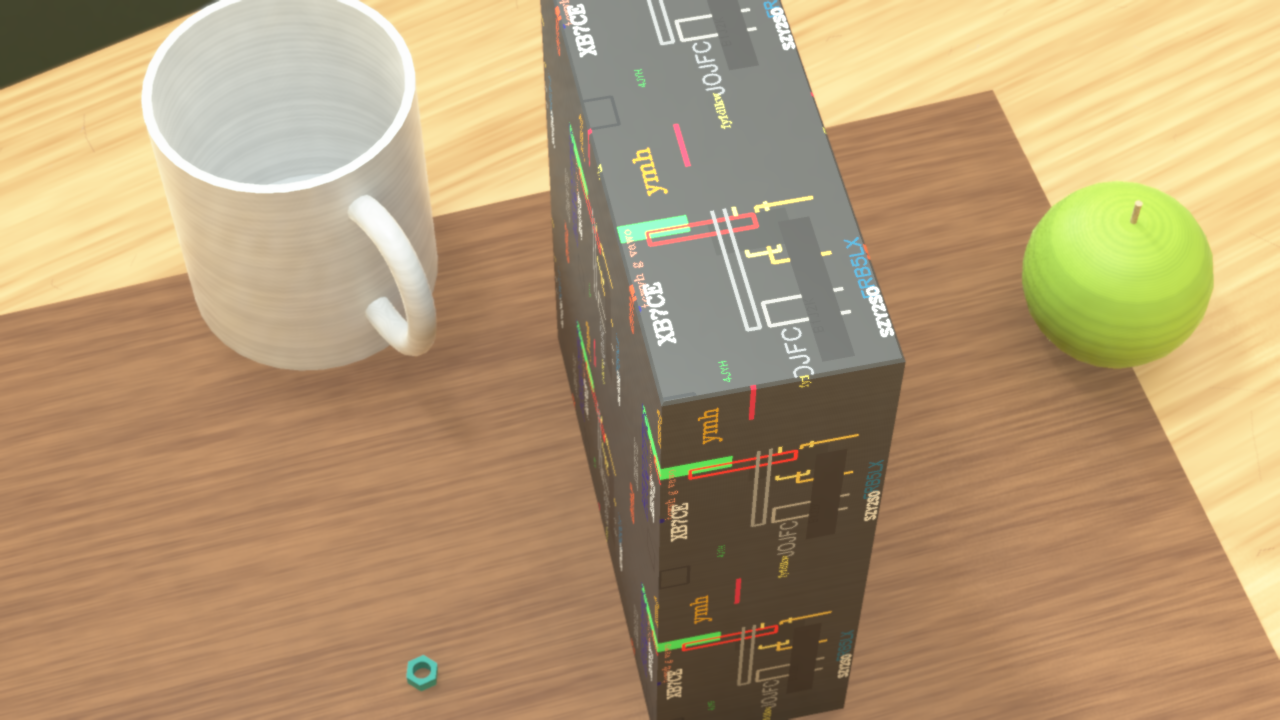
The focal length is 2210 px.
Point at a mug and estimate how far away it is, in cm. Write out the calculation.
Location: (288, 127)
Edge pixels: (167, 198), (425, 165)
Span in the image = sqrt((425 - 167)^2 + (198 - 165)^2) = 260 px
Real span ≈ 8.8 cm
Distance from the camera = focal length * real span / span in the image = 2210 * 8.8 / 260 = 74.8 cm
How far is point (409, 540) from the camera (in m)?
0.763
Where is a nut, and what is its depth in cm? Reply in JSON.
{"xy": [420, 665], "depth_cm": 73.4}
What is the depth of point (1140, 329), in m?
0.762
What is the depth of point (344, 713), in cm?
72.7
